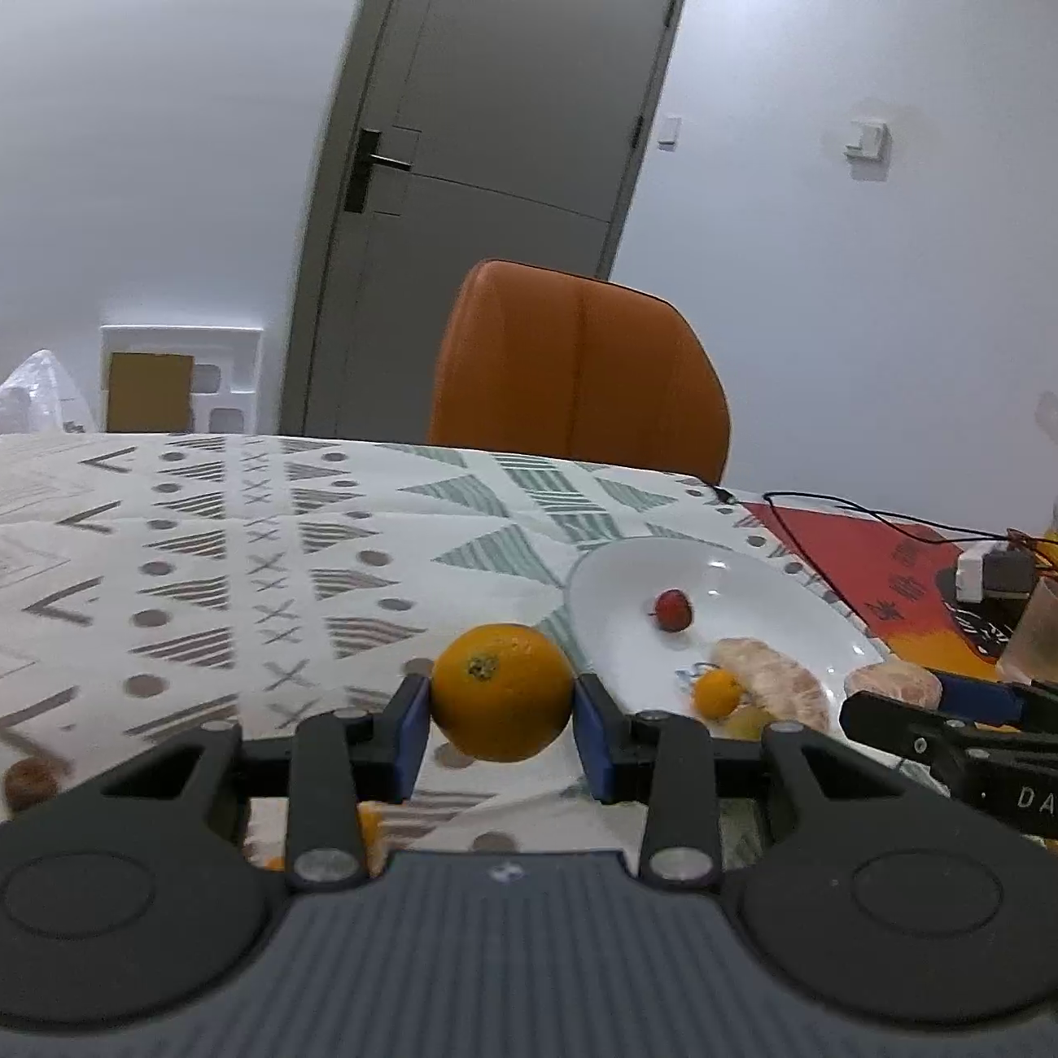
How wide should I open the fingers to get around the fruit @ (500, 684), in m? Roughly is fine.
0.03 metres.
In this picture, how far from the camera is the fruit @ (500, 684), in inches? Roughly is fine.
5 inches.
